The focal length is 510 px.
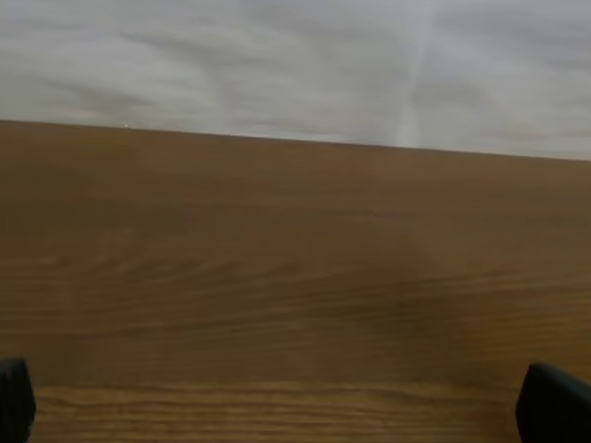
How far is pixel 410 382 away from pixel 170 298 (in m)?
0.175

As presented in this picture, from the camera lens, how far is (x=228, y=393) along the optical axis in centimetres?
30.5

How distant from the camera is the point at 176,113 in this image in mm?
610

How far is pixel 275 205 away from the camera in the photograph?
503mm

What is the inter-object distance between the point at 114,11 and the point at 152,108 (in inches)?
4.58

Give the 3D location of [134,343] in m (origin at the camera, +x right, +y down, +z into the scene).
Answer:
(-0.105, 0.080, 0.325)

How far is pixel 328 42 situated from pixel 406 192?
19.8cm

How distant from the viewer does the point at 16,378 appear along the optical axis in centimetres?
9.2

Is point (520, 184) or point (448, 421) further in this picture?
point (520, 184)

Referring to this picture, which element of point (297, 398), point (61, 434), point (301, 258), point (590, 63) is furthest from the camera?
point (590, 63)

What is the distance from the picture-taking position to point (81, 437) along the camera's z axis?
0.266 metres

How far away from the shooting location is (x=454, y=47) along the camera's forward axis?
2.012ft

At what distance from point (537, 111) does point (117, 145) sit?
53.6 cm

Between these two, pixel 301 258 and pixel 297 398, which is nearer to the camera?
pixel 297 398

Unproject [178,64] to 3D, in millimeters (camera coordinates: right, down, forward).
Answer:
(-137, -183, 579)

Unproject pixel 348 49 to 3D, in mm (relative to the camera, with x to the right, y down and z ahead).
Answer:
(62, -204, 597)

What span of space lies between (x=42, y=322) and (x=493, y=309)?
335mm

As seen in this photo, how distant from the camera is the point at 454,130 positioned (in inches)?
26.56

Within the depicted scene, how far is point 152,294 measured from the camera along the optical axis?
1.203 feet

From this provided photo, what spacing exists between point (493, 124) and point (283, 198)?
336 millimetres

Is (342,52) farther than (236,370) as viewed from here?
Yes

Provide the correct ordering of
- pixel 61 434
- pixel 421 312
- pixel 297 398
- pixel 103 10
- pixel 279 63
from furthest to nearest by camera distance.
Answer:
pixel 279 63 → pixel 103 10 → pixel 421 312 → pixel 297 398 → pixel 61 434

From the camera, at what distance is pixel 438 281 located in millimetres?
433
